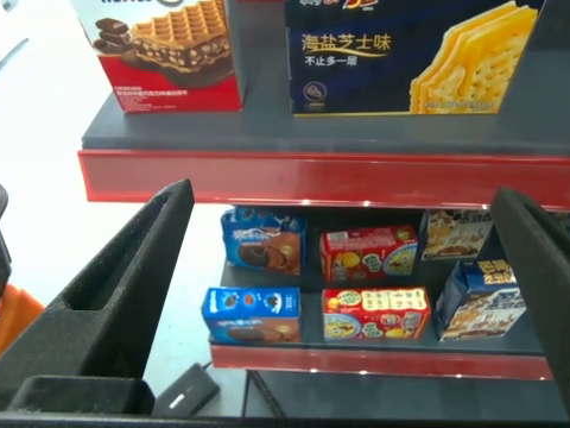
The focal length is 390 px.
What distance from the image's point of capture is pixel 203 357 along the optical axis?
1068 millimetres

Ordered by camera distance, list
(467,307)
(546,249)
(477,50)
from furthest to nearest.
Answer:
(467,307) → (477,50) → (546,249)

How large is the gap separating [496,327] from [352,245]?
0.778 ft

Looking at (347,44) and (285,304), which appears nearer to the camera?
(347,44)

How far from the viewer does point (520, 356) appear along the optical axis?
1.808 ft

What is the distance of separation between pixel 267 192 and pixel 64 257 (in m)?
1.24

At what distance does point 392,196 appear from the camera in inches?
11.21

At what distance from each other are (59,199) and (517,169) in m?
1.52

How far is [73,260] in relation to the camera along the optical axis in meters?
1.30

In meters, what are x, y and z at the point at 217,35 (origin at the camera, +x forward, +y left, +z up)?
(0.268, 0.043, 0.119)

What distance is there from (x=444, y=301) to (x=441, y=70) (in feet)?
1.20

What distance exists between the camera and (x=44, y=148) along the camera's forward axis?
1623mm

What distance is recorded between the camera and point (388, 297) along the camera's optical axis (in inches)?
21.50

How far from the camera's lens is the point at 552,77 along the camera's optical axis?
32.5 centimetres

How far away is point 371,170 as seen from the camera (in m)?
0.28

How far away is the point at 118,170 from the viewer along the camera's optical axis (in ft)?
1.00

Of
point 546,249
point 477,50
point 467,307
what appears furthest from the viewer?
point 467,307

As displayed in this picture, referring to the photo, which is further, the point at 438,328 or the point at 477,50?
the point at 438,328

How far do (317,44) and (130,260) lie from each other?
21.0cm

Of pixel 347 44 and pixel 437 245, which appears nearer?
pixel 347 44

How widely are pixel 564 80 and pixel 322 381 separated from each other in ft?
2.57

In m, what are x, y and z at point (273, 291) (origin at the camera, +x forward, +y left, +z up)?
(0.564, 0.013, -0.110)

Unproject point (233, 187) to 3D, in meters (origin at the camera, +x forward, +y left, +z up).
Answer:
(0.295, 0.036, 0.020)
